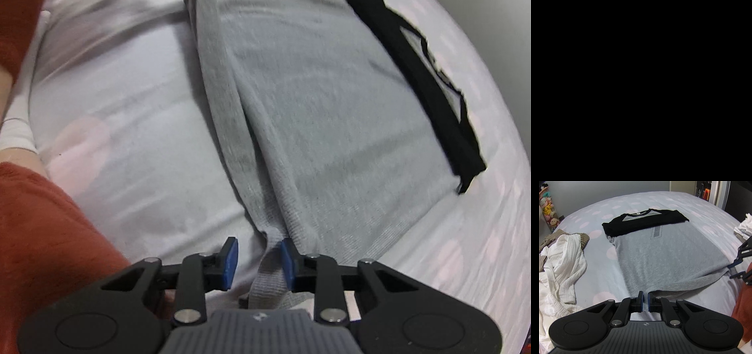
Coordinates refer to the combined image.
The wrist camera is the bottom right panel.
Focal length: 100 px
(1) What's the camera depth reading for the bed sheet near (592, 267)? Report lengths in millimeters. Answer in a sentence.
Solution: Measured from the camera, the bed sheet near (592, 267) is 263 millimeters away.
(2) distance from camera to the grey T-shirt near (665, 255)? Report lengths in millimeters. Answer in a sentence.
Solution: Looking through the camera, the grey T-shirt near (665, 255) is about 277 millimeters away.
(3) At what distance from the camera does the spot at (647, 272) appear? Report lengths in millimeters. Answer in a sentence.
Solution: From the viewpoint of this photo, the spot at (647, 272) is 245 millimeters away.
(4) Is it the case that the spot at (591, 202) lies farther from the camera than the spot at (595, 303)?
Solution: yes
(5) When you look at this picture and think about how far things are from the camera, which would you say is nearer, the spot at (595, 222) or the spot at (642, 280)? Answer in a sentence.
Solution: Of the spot at (595, 222) and the spot at (642, 280), the camera is closer to the spot at (642, 280).
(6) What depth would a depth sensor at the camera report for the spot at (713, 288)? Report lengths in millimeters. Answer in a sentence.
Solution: The spot at (713, 288) appears at a camera distance of 214 millimeters.
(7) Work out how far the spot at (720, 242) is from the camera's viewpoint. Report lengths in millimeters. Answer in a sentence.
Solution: The spot at (720, 242) lies at roughly 322 millimeters from the camera.
